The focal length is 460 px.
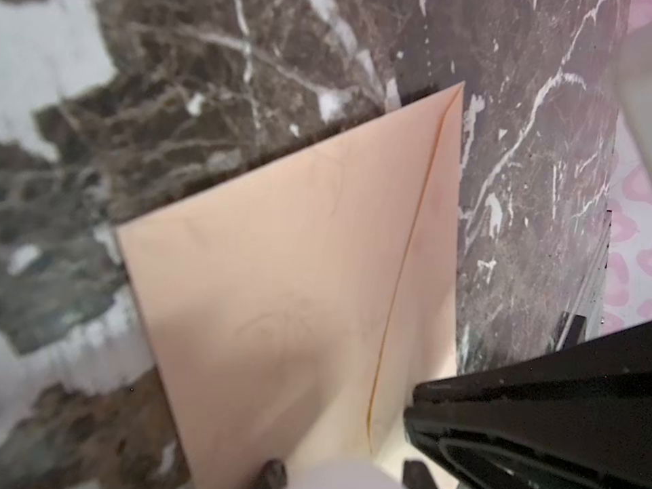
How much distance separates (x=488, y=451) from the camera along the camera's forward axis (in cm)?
13.4

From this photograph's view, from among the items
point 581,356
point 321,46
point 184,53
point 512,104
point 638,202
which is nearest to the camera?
point 184,53

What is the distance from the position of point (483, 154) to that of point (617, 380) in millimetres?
90

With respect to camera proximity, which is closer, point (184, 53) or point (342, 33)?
point (184, 53)

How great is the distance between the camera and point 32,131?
0.054 meters

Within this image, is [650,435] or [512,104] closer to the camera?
[650,435]

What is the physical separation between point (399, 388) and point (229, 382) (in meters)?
0.071

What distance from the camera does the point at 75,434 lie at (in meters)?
0.065

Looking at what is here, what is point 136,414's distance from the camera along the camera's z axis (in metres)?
0.071

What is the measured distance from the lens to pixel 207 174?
0.074 meters

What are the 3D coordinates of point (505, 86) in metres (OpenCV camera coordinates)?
(0.073, -0.060, 0.181)

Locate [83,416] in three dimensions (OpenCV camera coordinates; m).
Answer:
(-0.033, 0.022, 0.065)

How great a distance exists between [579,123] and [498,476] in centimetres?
26.5

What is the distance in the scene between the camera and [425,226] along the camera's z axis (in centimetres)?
13.4

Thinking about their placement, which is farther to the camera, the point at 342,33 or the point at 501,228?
the point at 501,228

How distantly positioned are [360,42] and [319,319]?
58 millimetres

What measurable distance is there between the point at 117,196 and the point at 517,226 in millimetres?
205

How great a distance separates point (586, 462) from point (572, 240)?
31.4 cm

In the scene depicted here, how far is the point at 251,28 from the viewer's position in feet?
0.249

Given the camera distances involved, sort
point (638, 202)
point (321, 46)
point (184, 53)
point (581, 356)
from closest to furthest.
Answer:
point (184, 53) < point (321, 46) < point (581, 356) < point (638, 202)

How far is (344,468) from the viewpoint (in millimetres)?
69

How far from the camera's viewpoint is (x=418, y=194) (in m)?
0.127

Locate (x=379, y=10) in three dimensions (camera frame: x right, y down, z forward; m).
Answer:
(0.012, -0.051, 0.104)
